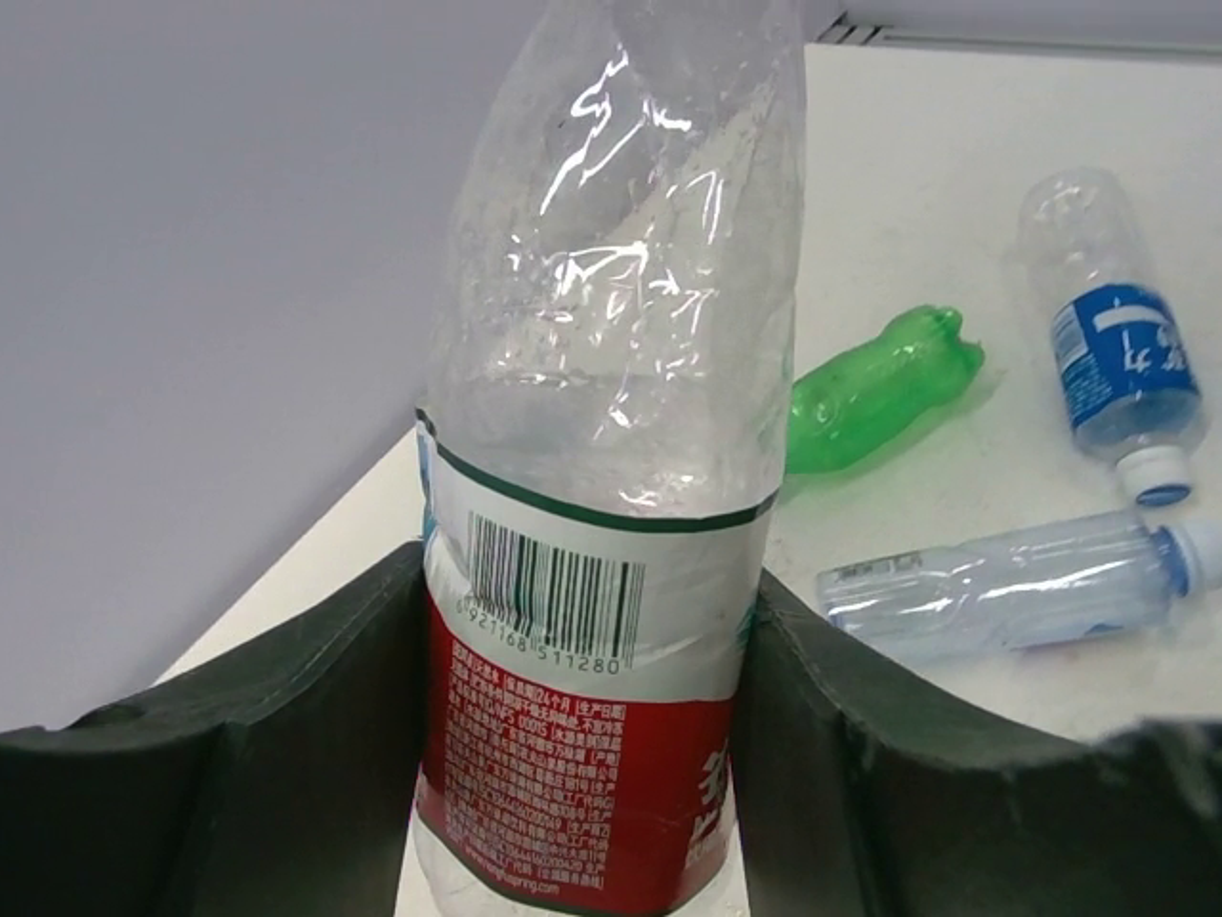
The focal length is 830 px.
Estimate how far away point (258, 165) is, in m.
0.55
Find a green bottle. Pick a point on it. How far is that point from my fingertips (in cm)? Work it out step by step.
Where the fingertips would meet: pixel (577, 563), depth ≈ 14.9 cm
Green bottle: pixel (905, 371), depth ≈ 48.6 cm
Ahead = object depth - fingertip depth = 48.6 - 14.9 = 33.7 cm
Right of the fingertips ≈ 18.2 cm
Down from the fingertips ≈ -7.4 cm
Straight-line distance = √(ahead² + right² + down²) = √(33.7² + 18.2² + (-7.4)²) = 39.0 cm
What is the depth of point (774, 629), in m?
0.10
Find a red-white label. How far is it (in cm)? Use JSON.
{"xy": [590, 616], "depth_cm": 9.9}
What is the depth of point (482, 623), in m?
0.10
